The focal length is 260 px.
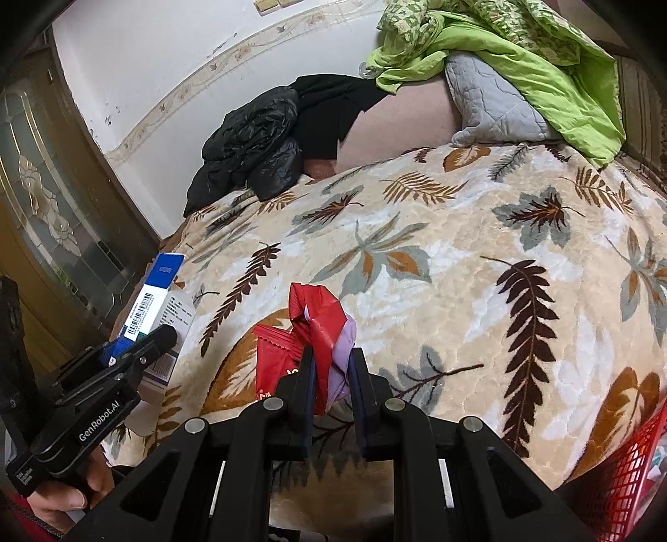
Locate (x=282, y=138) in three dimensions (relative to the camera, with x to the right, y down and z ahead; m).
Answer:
(-0.127, -0.412, 0.610)

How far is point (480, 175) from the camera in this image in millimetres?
357

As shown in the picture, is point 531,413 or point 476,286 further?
point 476,286

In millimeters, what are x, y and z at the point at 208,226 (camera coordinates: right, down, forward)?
(-340, -174, 653)

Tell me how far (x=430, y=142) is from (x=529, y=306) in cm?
58.7

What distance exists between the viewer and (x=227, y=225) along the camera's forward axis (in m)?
0.593

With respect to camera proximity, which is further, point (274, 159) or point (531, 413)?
point (274, 159)

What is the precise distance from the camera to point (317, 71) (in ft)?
2.228

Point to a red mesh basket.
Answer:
(625, 471)

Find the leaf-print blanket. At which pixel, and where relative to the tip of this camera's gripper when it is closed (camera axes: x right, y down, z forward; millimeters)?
(459,259), offset (145, -69, 131)

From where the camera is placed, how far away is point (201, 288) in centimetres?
41.2

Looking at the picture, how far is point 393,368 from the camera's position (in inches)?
7.84

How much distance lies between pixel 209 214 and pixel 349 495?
77.8 cm

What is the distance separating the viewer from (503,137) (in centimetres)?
40.9

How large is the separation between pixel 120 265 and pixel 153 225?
28.8 centimetres

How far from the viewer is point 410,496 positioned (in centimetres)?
4.1

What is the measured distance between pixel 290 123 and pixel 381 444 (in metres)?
0.741

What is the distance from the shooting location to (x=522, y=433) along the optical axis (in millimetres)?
120

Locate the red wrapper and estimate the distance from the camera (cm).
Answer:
(311,329), 11.0 cm

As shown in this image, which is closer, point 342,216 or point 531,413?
point 531,413
